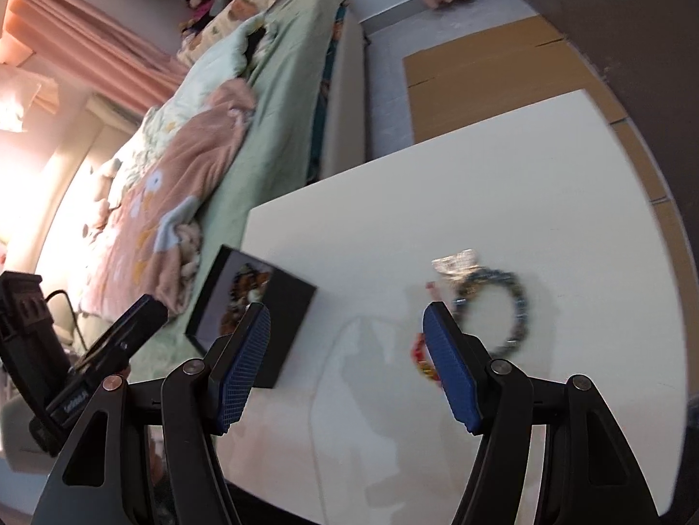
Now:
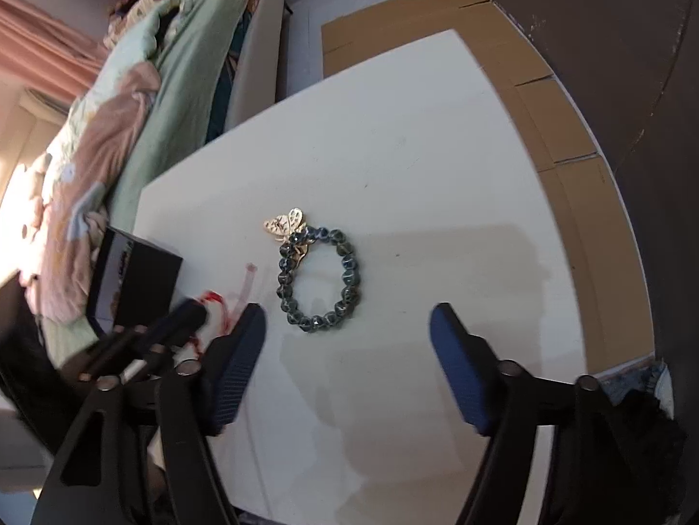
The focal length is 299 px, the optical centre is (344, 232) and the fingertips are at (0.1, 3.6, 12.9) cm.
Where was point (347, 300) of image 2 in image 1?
[517, 337]
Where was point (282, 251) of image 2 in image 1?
[455, 289]
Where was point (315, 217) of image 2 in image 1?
[484, 258]
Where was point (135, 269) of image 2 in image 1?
[272, 293]
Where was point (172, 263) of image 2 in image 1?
[307, 291]
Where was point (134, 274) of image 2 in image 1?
[270, 299]
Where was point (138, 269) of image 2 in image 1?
[274, 294]
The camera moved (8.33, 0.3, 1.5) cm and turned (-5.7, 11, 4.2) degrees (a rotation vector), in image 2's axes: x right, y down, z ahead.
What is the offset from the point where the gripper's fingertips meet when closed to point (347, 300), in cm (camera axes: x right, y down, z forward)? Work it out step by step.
Match in image 1: (517, 337)
Lens distortion: too large to triangulate
Depth ≈ 17.3 cm
Right of the camera = (x − centre x) × depth ÷ focal length = (347 − 344) × 17.3 ÷ 299 = 0.2 cm
Down from the camera = (y − centre y) × depth ÷ focal length = (300 − 232) × 17.3 ÷ 299 = 3.9 cm
Offset = (right, down, depth) − fingertips = (0.2, 3.9, 17.3) − (0.1, 3.6, 12.9) = (0.1, 0.3, 4.4) cm
Between the fingers? no
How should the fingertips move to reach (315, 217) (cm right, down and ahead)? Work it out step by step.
Match in image 1: (484, 258)
Lens distortion: too large to triangulate
Depth ≈ 20.8 cm
Right of the camera = (x − centre x) × depth ÷ focal length = (315 − 344) × 20.8 ÷ 299 = -2.0 cm
Down from the camera = (y − centre y) × depth ÷ focal length = (217 − 232) × 20.8 ÷ 299 = -1.0 cm
Offset = (right, down, depth) − fingertips = (-2.0, -1.0, 20.8) − (0.1, 3.6, 12.9) = (-2.1, -4.6, 7.9) cm
Between the fingers? no
